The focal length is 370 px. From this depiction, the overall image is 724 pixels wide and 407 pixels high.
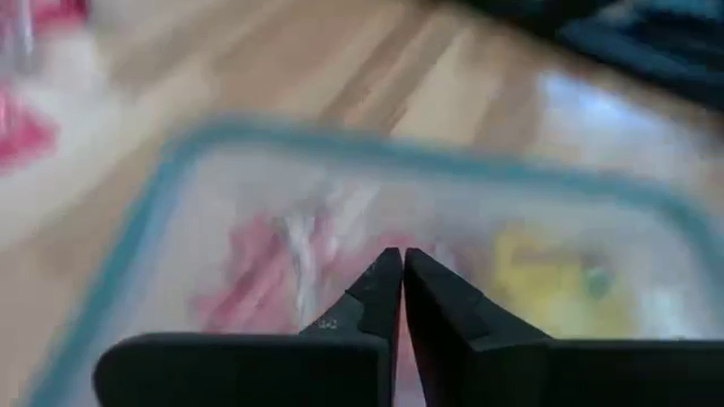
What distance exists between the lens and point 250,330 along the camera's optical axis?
0.197 m

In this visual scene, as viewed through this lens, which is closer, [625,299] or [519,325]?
[519,325]

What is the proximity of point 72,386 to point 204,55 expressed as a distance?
265 millimetres

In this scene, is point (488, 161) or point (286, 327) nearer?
point (286, 327)

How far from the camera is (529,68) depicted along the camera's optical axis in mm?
382

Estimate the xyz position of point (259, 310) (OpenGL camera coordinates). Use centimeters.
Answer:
(-5.9, -5.8, -20.4)

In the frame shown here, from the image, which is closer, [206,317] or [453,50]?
[206,317]

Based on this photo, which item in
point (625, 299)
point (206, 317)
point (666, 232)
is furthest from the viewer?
point (666, 232)

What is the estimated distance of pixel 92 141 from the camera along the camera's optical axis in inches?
9.93

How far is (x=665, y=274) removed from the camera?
0.259 m

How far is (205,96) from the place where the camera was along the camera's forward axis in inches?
11.50

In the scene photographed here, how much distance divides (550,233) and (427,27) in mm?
265

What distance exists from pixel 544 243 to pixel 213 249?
0.223 metres

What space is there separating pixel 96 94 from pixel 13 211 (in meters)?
0.110

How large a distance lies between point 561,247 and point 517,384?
9.92 inches

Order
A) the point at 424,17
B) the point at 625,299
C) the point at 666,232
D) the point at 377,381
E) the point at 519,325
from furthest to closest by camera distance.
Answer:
the point at 424,17 > the point at 666,232 > the point at 625,299 > the point at 519,325 > the point at 377,381

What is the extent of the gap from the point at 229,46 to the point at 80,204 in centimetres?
18.9

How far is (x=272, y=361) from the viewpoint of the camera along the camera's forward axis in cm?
3.6

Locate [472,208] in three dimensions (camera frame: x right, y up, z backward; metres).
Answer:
(0.078, -0.002, -0.267)

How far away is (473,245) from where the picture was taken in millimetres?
249

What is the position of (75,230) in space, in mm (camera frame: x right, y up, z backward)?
(-172, -14, -214)

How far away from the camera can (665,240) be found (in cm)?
27.7

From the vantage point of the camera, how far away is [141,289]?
20.0cm
